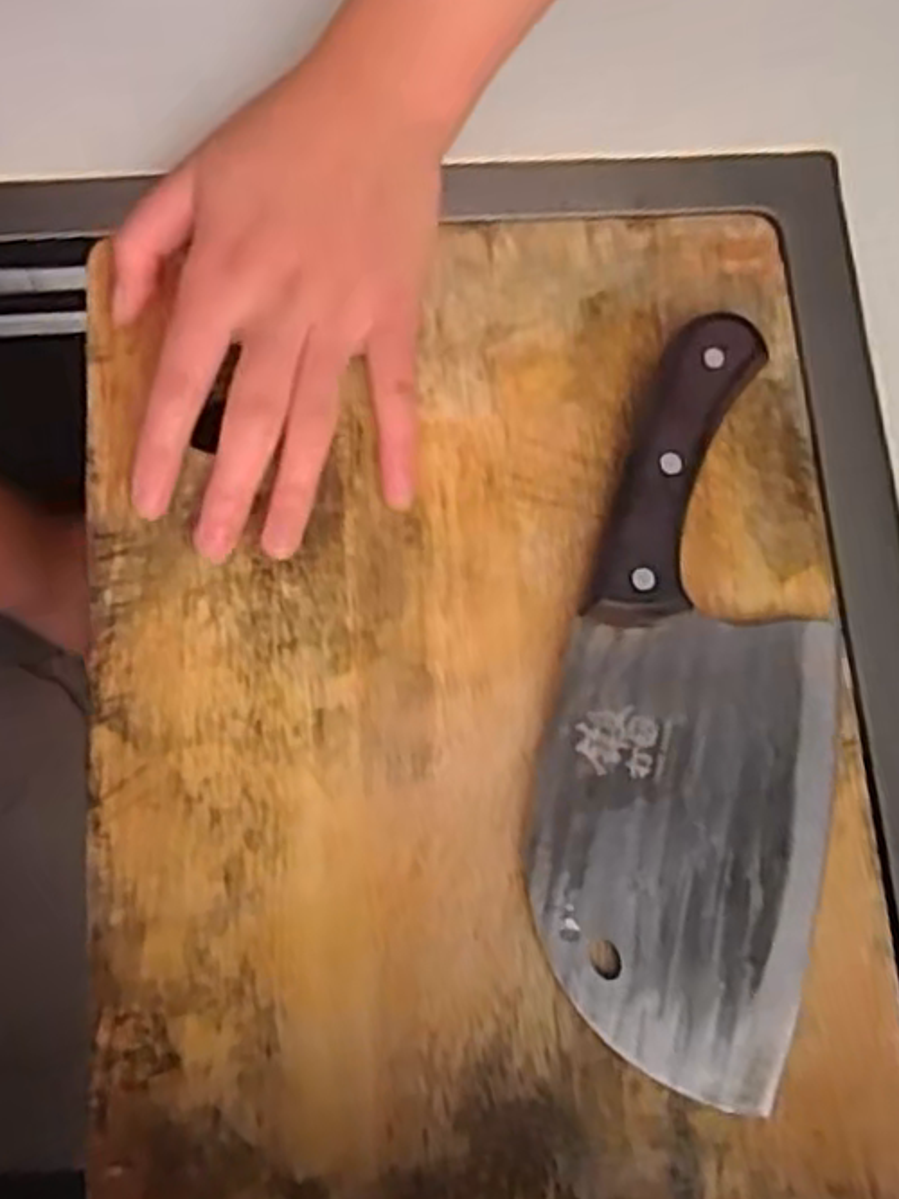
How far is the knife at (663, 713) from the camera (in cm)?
35.3
